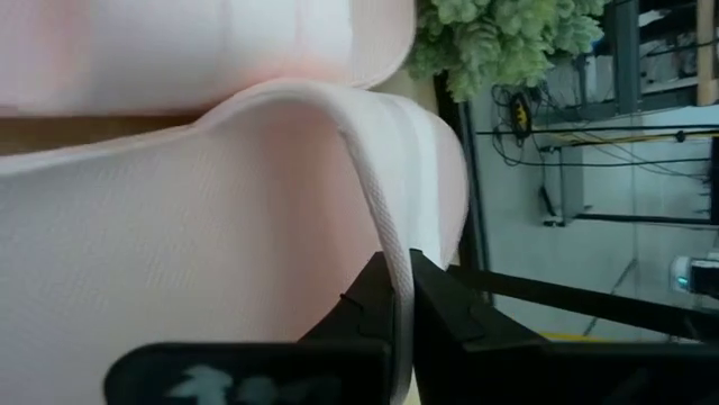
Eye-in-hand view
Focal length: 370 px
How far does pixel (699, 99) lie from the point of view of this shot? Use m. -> approximately 1.76 meters
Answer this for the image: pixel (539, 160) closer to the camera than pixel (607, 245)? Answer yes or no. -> yes
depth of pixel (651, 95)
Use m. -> approximately 1.94 meters
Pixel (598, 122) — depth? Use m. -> approximately 2.15 meters
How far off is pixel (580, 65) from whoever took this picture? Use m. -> approximately 2.17 meters
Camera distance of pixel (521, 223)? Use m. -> approximately 2.21 meters
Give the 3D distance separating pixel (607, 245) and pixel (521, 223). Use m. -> approximately 1.67 meters
